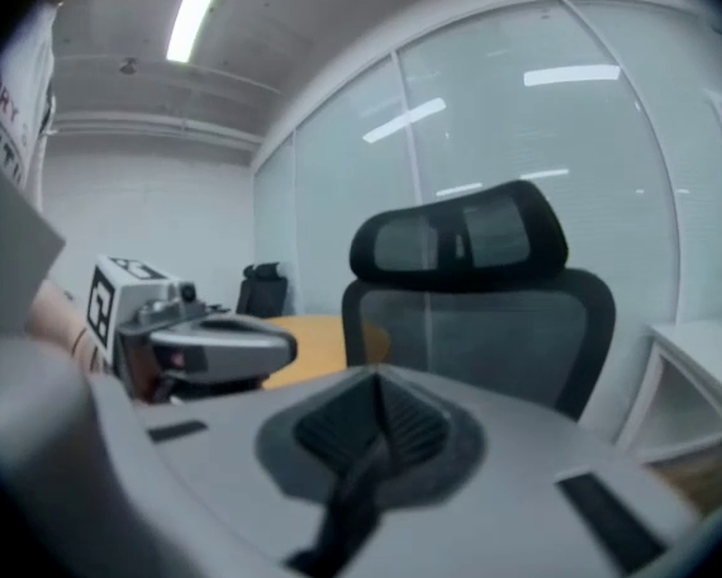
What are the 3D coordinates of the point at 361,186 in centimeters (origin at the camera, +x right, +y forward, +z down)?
(-0.2, 99.3, -57.5)

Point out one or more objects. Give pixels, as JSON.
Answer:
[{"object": "black strap", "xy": [346, 501]}]

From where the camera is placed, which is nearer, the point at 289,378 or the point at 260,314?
the point at 289,378

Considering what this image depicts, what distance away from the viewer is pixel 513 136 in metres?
0.463

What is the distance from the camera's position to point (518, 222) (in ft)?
0.640

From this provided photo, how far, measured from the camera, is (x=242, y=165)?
2040 mm

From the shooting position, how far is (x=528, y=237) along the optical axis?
7.40 inches

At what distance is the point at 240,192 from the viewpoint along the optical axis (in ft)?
6.831

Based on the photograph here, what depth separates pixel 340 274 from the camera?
121.6cm

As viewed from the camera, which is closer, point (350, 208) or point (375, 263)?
point (375, 263)

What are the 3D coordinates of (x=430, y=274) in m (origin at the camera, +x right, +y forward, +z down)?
(0.126, 0.335, -0.026)

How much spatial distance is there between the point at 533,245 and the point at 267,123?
273.7cm

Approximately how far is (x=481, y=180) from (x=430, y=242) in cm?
54.4

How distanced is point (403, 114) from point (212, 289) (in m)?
2.548

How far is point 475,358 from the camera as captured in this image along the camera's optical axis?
0.998ft

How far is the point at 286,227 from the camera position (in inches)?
62.68

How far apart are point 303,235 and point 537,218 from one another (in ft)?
4.825

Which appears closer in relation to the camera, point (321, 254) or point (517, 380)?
point (517, 380)
